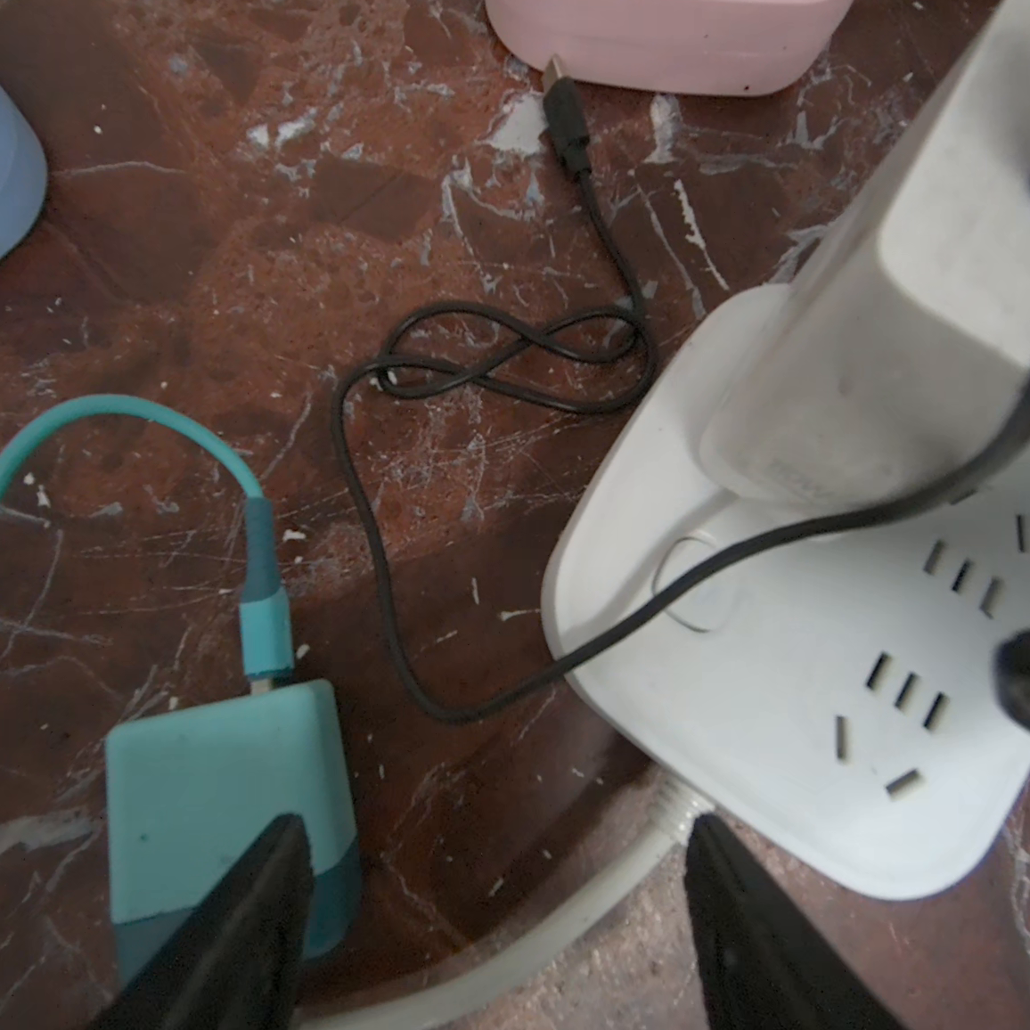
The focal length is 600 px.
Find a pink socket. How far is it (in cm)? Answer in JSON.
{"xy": [666, 23], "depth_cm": 14.6}
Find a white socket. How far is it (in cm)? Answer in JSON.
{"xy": [804, 700], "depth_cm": 11.4}
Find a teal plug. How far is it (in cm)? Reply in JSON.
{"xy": [220, 791], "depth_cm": 11.1}
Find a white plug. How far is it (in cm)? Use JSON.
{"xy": [944, 283], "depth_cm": 6.3}
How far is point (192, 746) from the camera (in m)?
0.113
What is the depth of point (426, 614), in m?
0.144
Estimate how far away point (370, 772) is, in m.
0.138
